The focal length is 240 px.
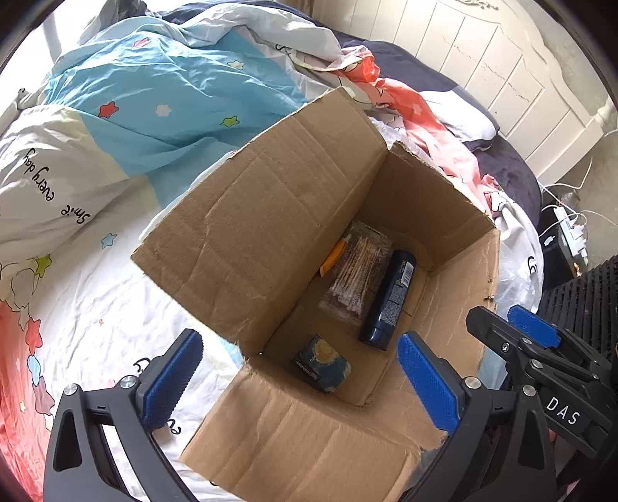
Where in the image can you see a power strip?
(571, 231)

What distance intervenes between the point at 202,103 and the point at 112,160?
17.7cm

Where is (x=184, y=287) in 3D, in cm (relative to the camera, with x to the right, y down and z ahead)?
(-6.3, 1.3, 11.9)

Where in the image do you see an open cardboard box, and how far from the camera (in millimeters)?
(270, 216), 146 millimeters

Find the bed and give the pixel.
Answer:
(89, 309)

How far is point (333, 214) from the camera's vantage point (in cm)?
17.5

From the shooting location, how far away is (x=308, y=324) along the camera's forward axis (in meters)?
0.293

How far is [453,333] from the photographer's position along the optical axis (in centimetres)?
20.4

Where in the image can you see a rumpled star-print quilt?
(162, 100)

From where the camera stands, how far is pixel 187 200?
11.9 centimetres

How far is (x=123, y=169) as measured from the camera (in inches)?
11.62

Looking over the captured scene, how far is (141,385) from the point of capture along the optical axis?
0.063 metres

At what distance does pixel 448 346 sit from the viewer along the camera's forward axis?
0.199 meters

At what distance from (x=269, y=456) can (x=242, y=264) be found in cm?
11.8

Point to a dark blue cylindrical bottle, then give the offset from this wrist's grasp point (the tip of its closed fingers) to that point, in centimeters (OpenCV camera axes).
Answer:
(387, 297), offset (11.1, 0.7, 15.5)

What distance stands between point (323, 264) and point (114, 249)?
13.30 inches

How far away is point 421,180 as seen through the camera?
231 mm

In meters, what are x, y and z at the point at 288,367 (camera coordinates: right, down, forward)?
(-0.014, 0.123, 0.268)

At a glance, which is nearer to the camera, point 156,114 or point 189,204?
point 189,204

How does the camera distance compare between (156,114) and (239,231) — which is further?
(156,114)

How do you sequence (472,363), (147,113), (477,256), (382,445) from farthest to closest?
(147,113) → (477,256) → (472,363) → (382,445)

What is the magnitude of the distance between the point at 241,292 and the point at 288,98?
0.415m
